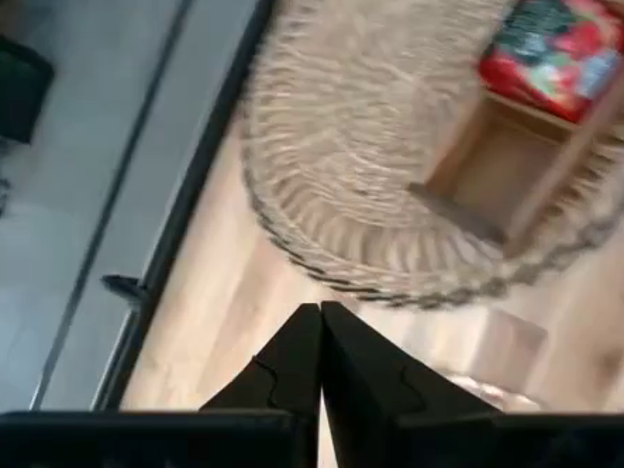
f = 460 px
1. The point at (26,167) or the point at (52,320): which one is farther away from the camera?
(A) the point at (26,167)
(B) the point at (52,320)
A
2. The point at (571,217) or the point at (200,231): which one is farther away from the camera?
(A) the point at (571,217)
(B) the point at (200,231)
B
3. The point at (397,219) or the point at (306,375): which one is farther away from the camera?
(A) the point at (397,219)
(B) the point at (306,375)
A
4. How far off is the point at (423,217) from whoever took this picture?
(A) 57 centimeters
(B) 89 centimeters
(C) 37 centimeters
C
